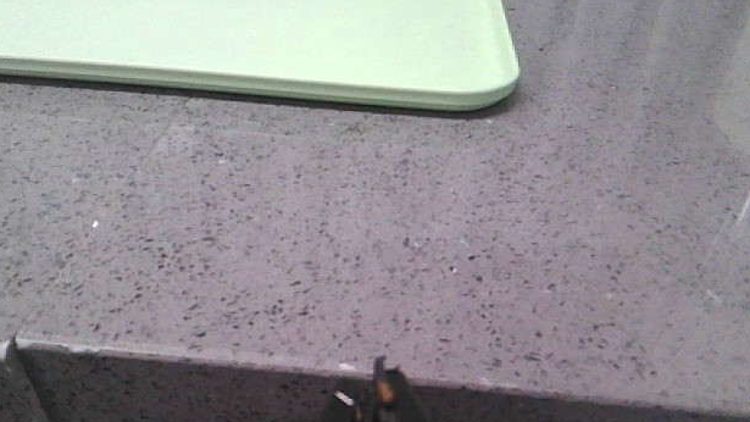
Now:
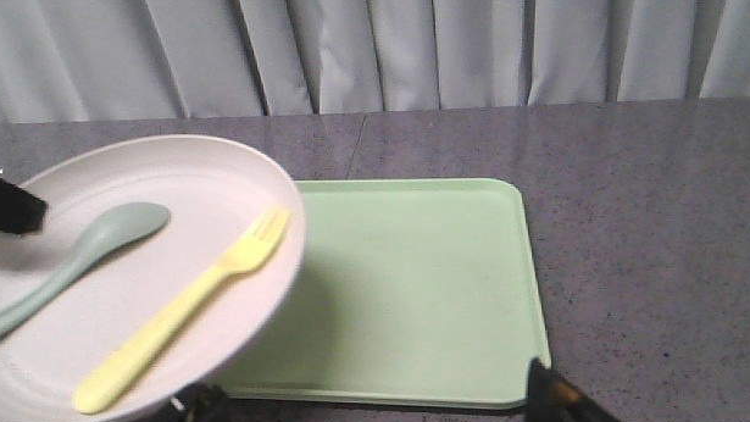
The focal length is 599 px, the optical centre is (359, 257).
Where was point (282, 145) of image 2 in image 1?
out of view
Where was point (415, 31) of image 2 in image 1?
out of view
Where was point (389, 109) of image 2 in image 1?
out of view
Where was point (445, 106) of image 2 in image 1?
out of view
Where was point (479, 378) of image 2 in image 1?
[434, 89]
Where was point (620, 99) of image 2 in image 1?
out of view
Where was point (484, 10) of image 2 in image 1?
out of view
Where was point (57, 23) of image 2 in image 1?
out of view
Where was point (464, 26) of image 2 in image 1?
out of view
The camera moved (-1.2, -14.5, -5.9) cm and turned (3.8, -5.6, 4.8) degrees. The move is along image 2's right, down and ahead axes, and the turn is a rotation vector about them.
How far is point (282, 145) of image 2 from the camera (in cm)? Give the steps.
Same point in image 1: out of view, so can't triangulate
Depth by eye ≈ 69.1 cm
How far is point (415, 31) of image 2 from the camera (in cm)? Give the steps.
Same point in image 1: out of view, so can't triangulate
Depth by eye ≈ 68.5 cm
